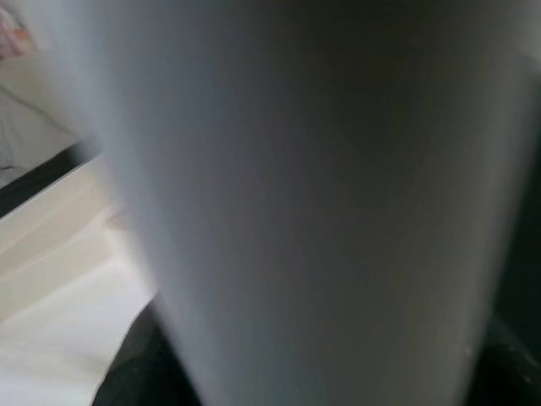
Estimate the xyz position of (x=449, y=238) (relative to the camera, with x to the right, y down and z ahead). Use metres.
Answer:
(0.031, 0.007, 0.060)

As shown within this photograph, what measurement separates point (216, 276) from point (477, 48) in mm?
68

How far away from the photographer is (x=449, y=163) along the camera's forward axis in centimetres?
5.2

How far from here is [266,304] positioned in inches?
2.37

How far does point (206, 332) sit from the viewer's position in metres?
0.07

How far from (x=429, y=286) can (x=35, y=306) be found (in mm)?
318

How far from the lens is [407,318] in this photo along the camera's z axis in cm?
6.1

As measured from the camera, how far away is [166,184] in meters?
0.06

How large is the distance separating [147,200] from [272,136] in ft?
0.13

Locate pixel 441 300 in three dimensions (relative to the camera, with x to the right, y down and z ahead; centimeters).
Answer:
(3.1, 1.9, 6.3)

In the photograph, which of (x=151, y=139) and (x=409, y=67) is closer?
(x=409, y=67)

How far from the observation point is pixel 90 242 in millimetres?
320

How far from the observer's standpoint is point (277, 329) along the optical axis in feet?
0.20

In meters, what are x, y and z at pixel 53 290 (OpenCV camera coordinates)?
(-0.185, 0.077, 0.288)

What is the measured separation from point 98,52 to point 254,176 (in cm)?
5.8

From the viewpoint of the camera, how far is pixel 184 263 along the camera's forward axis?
0.205 feet

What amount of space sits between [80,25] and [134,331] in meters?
0.08

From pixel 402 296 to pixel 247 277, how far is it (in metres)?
0.03

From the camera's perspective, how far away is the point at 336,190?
0.05 meters
